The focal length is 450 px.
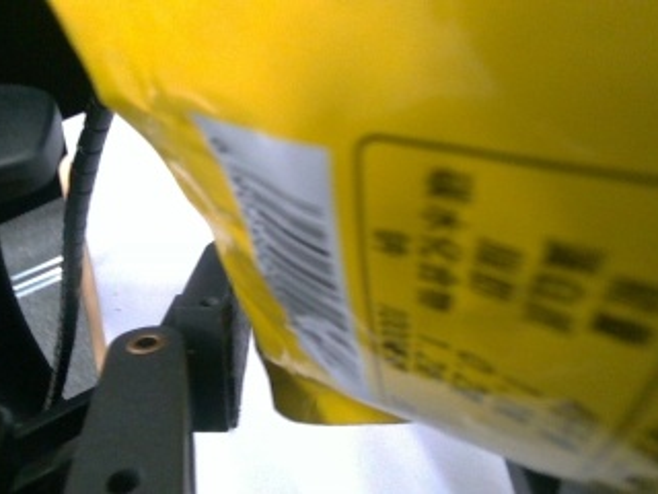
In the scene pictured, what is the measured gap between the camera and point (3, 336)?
26.5 centimetres

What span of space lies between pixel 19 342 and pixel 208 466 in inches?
7.62

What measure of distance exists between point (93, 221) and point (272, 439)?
0.173 m

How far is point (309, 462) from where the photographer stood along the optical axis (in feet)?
0.535

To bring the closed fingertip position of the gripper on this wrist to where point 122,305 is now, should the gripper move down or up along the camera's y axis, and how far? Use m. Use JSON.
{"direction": "down", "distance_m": 0.023}

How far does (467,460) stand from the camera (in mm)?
161

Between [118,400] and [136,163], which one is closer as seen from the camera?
[118,400]

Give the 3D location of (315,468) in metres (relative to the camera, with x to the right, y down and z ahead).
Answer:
(-0.005, 0.080, 0.162)

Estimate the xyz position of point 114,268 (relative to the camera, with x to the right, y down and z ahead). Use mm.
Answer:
(-116, 12, 231)

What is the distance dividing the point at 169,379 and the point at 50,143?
188 mm

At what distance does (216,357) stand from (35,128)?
0.185 m

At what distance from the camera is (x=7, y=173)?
18.8cm

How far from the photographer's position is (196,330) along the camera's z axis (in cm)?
8.4

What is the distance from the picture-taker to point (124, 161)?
290 millimetres

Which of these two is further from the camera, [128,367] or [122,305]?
[122,305]

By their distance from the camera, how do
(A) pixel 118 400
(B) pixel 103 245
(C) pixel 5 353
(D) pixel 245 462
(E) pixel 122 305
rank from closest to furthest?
(A) pixel 118 400 < (D) pixel 245 462 < (E) pixel 122 305 < (B) pixel 103 245 < (C) pixel 5 353

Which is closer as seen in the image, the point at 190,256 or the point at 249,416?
the point at 249,416

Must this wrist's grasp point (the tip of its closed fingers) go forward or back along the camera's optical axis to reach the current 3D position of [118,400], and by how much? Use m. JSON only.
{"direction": "back", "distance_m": 0.049}

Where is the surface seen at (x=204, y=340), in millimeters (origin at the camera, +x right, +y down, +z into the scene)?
(-24, 18, 84)

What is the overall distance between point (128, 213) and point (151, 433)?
226mm

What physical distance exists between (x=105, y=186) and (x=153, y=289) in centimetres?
9.8

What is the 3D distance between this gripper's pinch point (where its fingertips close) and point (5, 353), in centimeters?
27.1

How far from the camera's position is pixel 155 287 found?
0.725 ft

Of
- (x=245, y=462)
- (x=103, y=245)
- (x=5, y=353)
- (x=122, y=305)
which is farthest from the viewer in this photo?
(x=5, y=353)

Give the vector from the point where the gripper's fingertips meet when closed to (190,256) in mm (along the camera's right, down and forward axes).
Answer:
(-73, -2, 119)

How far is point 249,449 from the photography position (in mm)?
168

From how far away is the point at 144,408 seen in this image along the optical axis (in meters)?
0.063
